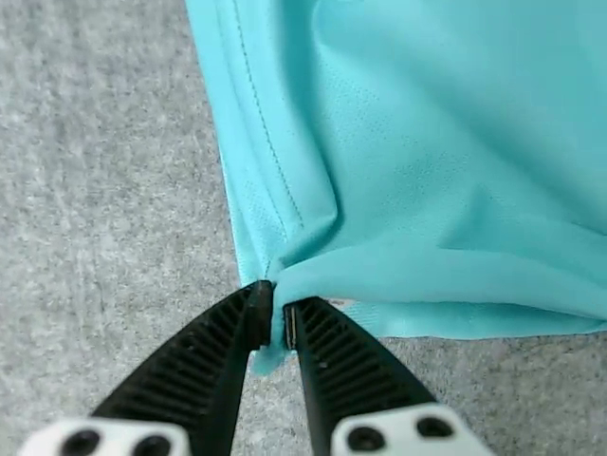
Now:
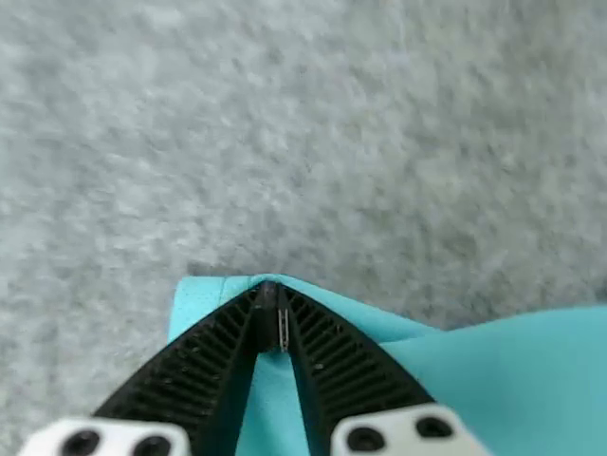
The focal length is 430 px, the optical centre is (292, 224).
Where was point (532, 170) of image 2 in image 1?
out of view
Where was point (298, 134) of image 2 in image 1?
out of view
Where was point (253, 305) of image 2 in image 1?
on the gripper
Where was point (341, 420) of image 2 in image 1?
on the gripper
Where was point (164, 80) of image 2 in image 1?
out of view
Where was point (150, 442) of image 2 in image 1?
on the gripper
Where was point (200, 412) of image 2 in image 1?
on the gripper
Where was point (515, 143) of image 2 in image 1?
out of view
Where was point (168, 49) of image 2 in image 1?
out of view
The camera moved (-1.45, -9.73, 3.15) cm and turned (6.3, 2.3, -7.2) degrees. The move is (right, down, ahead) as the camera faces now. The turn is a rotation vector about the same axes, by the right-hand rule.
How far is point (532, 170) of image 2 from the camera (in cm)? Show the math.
In image 1: out of view, so can't triangulate
Depth by eye ≈ 12.3 cm
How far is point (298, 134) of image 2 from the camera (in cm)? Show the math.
In image 1: out of view, so can't triangulate
Depth by eye ≈ 12.3 cm
